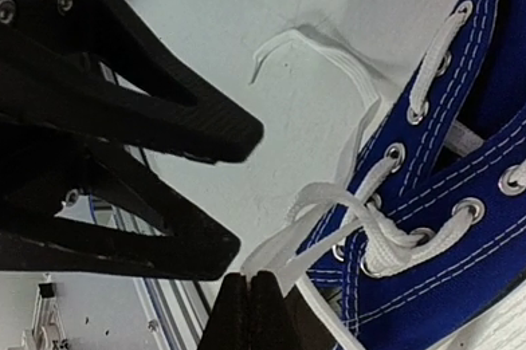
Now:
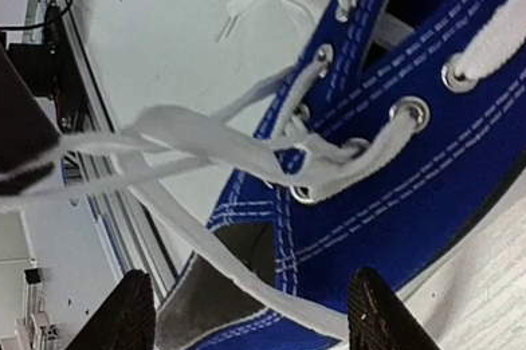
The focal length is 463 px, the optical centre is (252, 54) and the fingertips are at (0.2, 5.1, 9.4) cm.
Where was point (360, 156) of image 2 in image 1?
[425, 243]
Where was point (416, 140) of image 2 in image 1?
[472, 231]
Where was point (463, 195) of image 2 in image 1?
[503, 272]
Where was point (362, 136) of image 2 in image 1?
[428, 226]
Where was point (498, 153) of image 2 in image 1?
out of view
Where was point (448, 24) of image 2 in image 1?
[509, 142]
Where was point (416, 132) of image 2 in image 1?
[472, 224]
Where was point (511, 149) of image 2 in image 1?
out of view
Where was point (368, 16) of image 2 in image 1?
[440, 126]
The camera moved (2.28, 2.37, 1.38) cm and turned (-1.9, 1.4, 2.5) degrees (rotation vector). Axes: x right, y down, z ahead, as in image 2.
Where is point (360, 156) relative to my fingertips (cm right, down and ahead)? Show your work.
Match in image 1: (425, 243)
Lens distortion: too large to triangulate
Depth by eye: about 11.0 cm
Right of the camera: about 2.7 cm
Down from the camera: about 2.5 cm
From the fingertips = (right, down, depth) - fingertips = (2.7, 2.5, 11.0) - (0.2, 5.1, 9.4) = (2.5, -2.6, 1.6) cm
Between the fingers? no
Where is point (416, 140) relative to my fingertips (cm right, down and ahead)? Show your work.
Match in image 1: (472, 231)
Lens distortion: too large to triangulate
Depth by eye: about 10.7 cm
Right of the camera: about 4.0 cm
Down from the camera: about 2.1 cm
From the fingertips = (right, down, depth) - fingertips = (4.0, 2.1, 10.7) - (0.2, 5.1, 9.4) = (3.8, -3.0, 1.3) cm
Between the fingers? no
